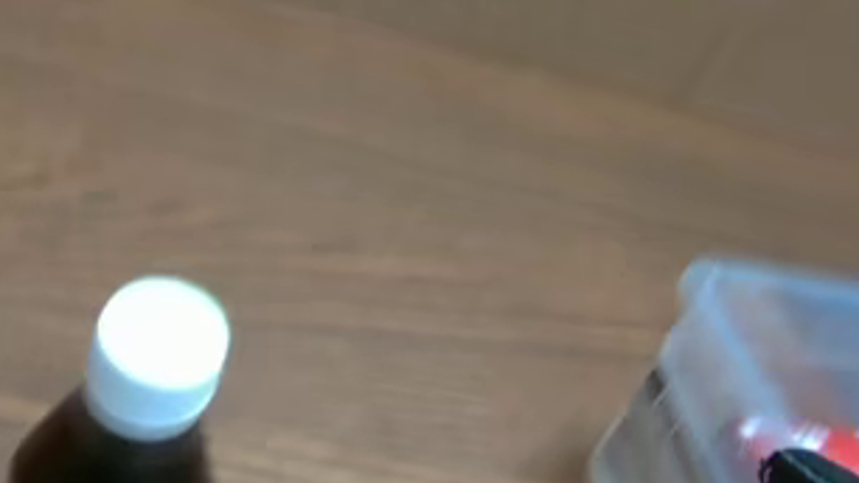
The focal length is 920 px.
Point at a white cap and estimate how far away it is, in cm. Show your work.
Location: (164, 329)
Edge pixels: (139, 440), (175, 279)
Size in the image = √((175 − 139)² + (440 − 279)²) = 165 px
Actual size ≈ 3.8 cm
Distance = focal length × actual size ÷ size in the image = 920 × 3.8 ÷ 165 = 21.2 cm
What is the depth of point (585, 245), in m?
0.500
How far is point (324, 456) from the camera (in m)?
0.332
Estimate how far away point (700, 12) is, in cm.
64.2
